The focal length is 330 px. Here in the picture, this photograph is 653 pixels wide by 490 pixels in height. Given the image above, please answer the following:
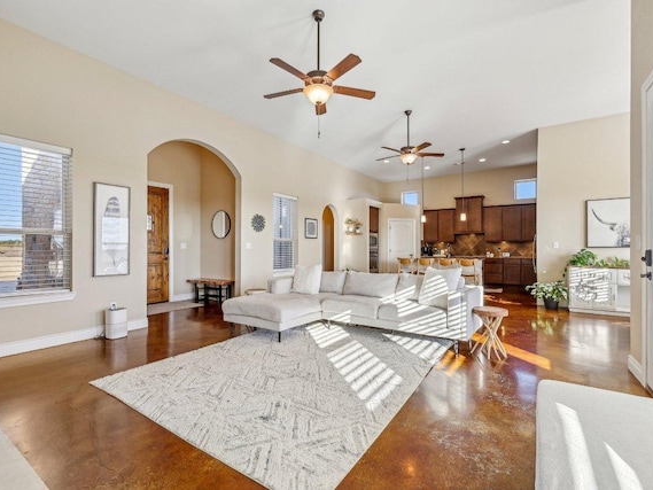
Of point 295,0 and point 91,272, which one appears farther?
point 91,272

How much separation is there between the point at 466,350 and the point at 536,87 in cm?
399

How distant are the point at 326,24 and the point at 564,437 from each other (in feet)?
12.7

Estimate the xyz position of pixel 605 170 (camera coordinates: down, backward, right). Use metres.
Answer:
(-1.32, -5.88, 4.92)

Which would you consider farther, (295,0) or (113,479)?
(295,0)

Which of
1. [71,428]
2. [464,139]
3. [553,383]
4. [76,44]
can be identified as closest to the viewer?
[553,383]

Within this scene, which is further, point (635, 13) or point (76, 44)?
point (76, 44)

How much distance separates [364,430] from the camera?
6.80ft

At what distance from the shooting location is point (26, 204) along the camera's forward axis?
3669 mm

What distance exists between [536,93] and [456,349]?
13.7 ft

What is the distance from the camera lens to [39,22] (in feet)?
11.5

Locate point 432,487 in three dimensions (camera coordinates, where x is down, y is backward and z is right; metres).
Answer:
(1.16, -1.60, 0.51)

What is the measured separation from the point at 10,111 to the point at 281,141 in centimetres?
428

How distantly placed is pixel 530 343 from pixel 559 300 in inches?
110

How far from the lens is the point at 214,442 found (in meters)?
1.96

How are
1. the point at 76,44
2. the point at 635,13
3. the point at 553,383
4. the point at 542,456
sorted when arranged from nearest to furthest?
the point at 542,456, the point at 553,383, the point at 635,13, the point at 76,44

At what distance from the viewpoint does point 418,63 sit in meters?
4.26

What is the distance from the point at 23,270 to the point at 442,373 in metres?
4.49

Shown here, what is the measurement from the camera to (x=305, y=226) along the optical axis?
7649 millimetres

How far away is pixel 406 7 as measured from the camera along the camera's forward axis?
10.7 ft

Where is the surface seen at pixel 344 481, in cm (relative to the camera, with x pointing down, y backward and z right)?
(115, -162, 9)

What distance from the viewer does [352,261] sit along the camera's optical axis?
9.23m

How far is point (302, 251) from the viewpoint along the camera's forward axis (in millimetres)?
7579
